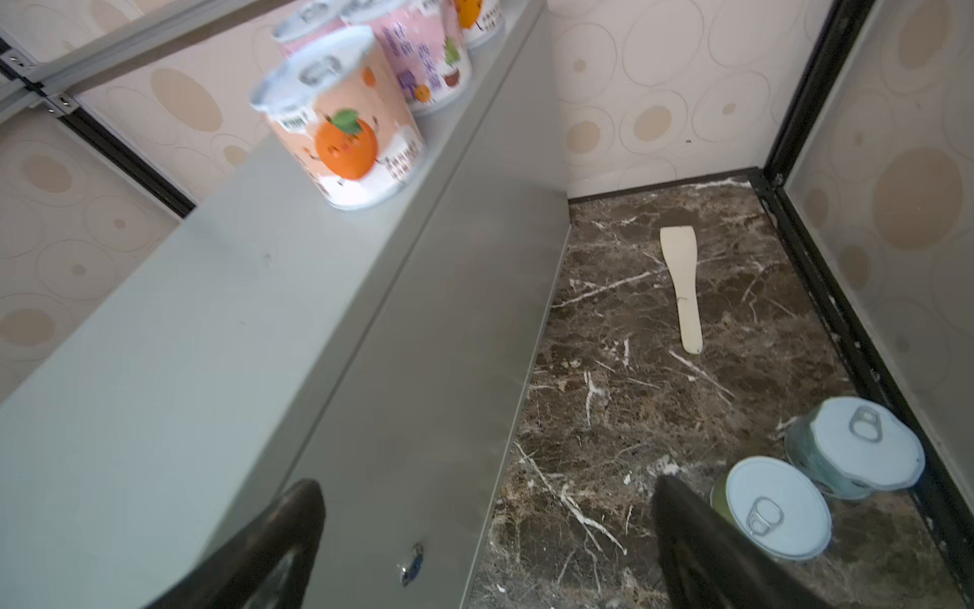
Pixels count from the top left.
Sideways and up-down adjustment to point the claw at the green tin near (775, 506)? Roughly is fine. Tell me briefly. Approximately 10 in right and 8 in down.
Work out how far the green tin near (775, 506) is from the camera's viewpoint. Roughly is fine. Tell me briefly. The green tin near (775, 506) sits about 12 in away.
